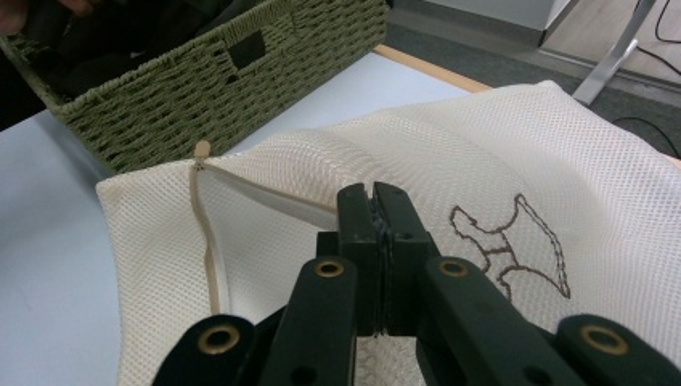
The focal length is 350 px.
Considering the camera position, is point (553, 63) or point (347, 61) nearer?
point (347, 61)

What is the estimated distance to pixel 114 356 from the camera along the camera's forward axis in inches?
10.40

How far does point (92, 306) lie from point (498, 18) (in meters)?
1.76

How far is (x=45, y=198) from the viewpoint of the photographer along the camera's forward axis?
36.7 cm

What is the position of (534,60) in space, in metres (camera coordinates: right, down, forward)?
(0.804, -0.547, 1.435)

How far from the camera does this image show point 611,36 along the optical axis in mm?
1480

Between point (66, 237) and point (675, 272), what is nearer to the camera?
point (675, 272)

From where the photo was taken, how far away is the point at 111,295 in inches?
11.58

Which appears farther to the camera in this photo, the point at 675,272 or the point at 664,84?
the point at 664,84

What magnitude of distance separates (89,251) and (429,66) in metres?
0.43

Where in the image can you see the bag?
(498,151)

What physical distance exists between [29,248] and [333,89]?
0.35m

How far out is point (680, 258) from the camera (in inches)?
10.18

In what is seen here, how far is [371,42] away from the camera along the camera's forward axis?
46.2cm

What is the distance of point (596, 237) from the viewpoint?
27.5 centimetres

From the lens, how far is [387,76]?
0.44 m

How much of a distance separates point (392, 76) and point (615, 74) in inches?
53.88

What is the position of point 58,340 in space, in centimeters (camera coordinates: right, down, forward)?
(-22.3, 11.7, 27.5)
